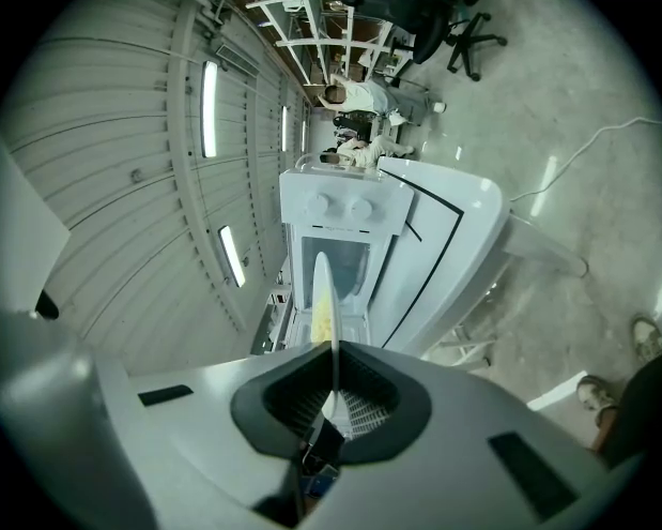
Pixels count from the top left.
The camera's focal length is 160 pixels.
- Is the spot at pixel [320, 215] at a shallower depth than the spot at pixel [206, 344]? Reply YES or NO.
= YES.
- The spot at pixel [398, 245] and the spot at pixel [234, 135]: which is further from the camera?
= spot at pixel [234, 135]
- From this vantage point, how far off is the spot at pixel [299, 332] (m)? Leave out the unit.
= 0.47
- How much distance separates the camera from the spot at pixel [229, 193] (m)? Leave out the unit.
= 2.50
